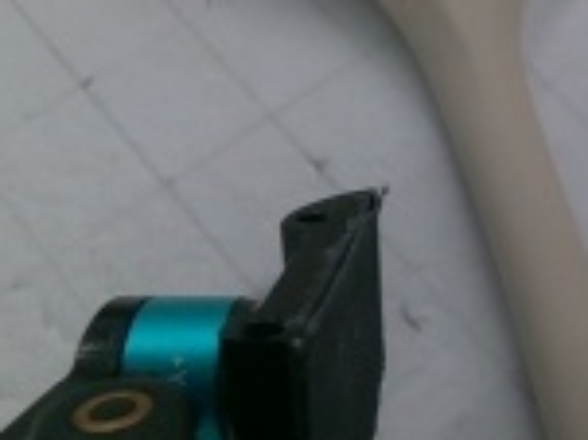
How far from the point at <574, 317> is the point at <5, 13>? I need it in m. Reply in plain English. Straight-line distance, the point at <5, 13> to the point at <574, 317>: 0.107 metres.
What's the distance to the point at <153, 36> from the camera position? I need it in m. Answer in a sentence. The distance between the camera and the point at <153, 36> comes out to 0.151 metres.
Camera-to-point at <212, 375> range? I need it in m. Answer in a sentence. From the viewpoint of this photo, the point at <212, 375> is 0.078 metres away.
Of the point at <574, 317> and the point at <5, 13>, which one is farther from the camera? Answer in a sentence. In this photo, of the point at <5, 13> and the point at <574, 317>, the more distant one is the point at <5, 13>.
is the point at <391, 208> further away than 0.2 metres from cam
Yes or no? No.
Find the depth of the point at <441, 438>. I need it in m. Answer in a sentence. Relative to the camera, the point at <441, 438> sits at a depth of 0.116 metres.
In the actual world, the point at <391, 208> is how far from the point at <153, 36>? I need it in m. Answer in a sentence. A straight line from the point at <391, 208> to the point at <153, 36> would be 0.051 metres long.
